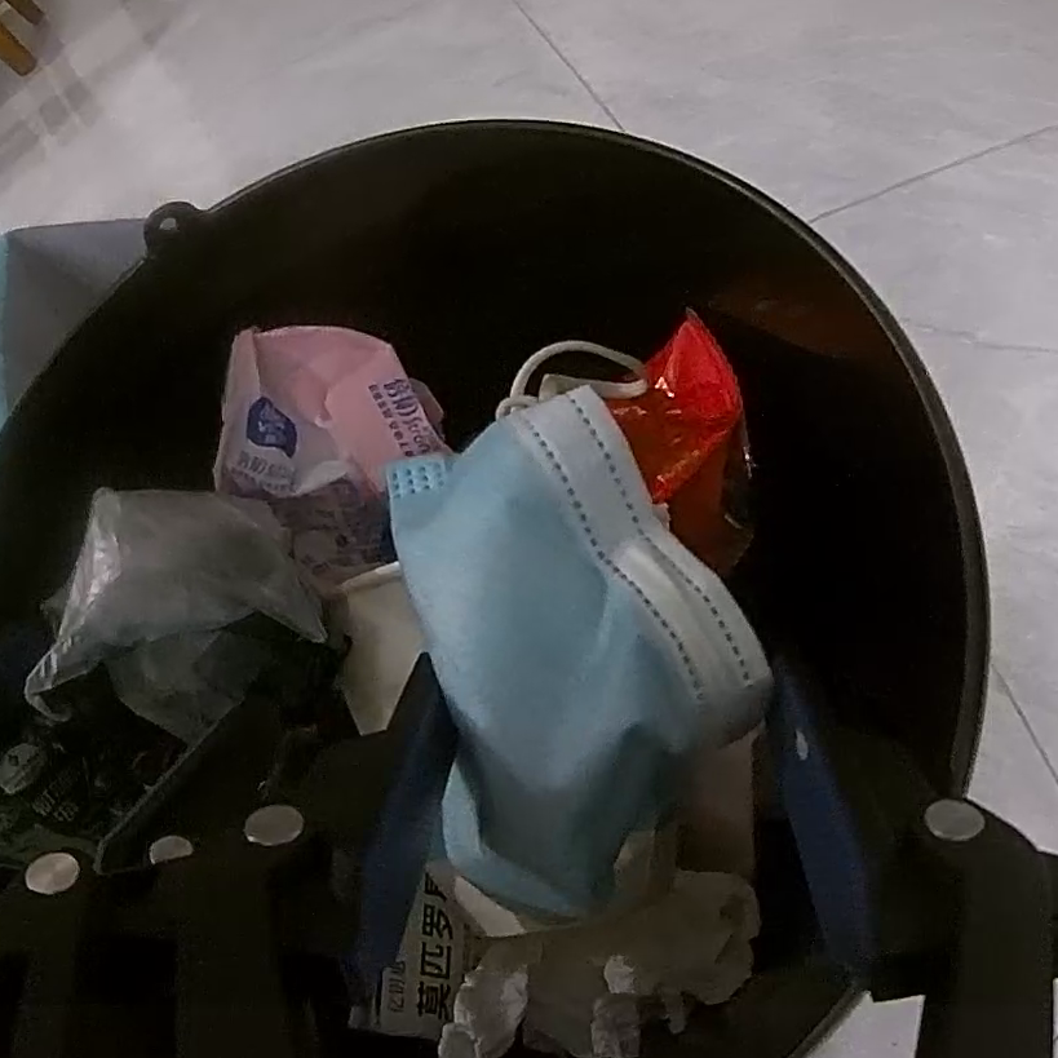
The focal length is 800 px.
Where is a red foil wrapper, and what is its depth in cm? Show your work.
Location: (696, 432)
Opposite edges: (654, 354), (746, 547)
Span in the image = √((746 − 654)² + (547 − 354)²) = 214 px
Physical span ≈ 5.6 cm
Depth = focal length × physical span ÷ span in the image = 800 × 5.6 ÷ 214 = 20.9 cm
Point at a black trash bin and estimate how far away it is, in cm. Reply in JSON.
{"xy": [942, 457], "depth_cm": 12.8}
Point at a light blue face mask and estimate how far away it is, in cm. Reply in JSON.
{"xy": [554, 651], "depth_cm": 12.3}
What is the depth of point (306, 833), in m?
0.076
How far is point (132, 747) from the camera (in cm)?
14.6
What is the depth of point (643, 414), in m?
0.208
